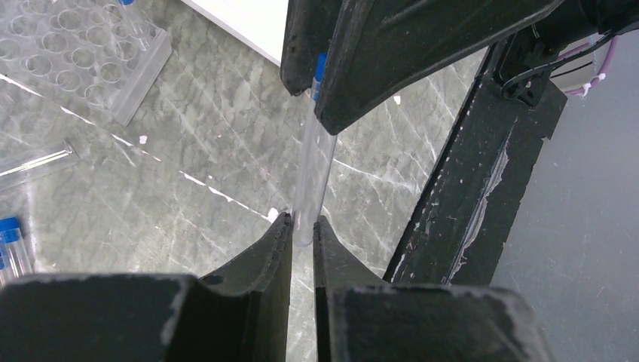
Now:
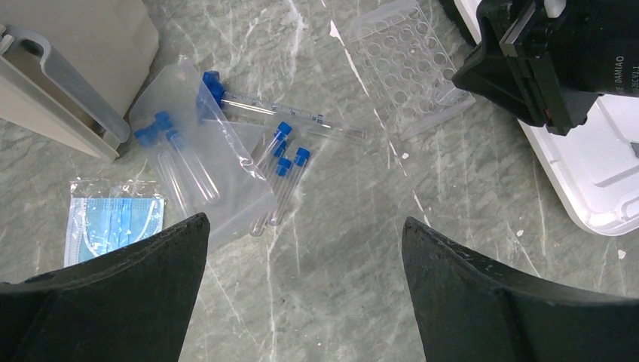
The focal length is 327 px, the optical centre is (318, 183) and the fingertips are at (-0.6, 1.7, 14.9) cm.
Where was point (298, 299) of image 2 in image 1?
out of view
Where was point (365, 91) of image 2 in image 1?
[30, 92]
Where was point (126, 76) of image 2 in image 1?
out of view
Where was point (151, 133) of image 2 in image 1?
out of view
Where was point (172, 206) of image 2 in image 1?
out of view
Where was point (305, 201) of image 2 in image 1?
[62, 271]
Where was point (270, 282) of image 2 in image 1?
out of view
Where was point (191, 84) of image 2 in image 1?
out of view
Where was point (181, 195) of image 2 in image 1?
out of view
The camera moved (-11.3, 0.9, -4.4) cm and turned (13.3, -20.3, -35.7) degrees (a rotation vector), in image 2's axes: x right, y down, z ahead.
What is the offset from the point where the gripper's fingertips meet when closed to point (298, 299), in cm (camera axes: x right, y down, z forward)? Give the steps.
Match in image 1: out of view, so can't triangulate
Depth ≈ 32.1 cm
Right of the camera = (x - centre x) · depth / focal length = (298 - 318) · 32.1 / 327 = -2.0 cm
Down from the camera = (y - centre y) · depth / focal length = (299 - 183) · 32.1 / 327 = 11.4 cm
Offset = (right, down, depth) - fingertips = (-2.0, 11.4, 32.1) - (-0.6, 1.7, 14.9) = (-1.4, 9.7, 17.2) cm
Is that point where the fingertips would close? no
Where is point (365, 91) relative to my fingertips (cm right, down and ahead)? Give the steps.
Match in image 1: (30, 92)
Lens distortion: small
Corrected for the turn = (30, 92) rotated by (-13.3, 20.3, 35.7) degrees = (256, 90)
Disparity in x = 256 - 365 = -109 px
Pixels from centre = 256 - 318 = -62 px
Depth = (focal length · move right - pixels from centre · move ahead) / disparity = (327 · (-11.3) - (-62) · (-4.4)) / (-109) = (-3695.1 - 272.8) / (-109) = -3967.9 / (-109) = 36.4 cm
Right of the camera = (x - centre x) · depth / focal length = (365 - 318) · 36.4 / 327 = 5.2 cm
Down from the camera = (y - centre y) · depth / focal length = (91 - 183) · 36.4 / 327 = -10.2 cm
Offset = (right, down, depth) - fingertips = (5.2, -10.2, 36.4) - (-0.6, 1.7, 14.9) = (5.8, -11.9, 21.5) cm
Is that point where the fingertips would close? no
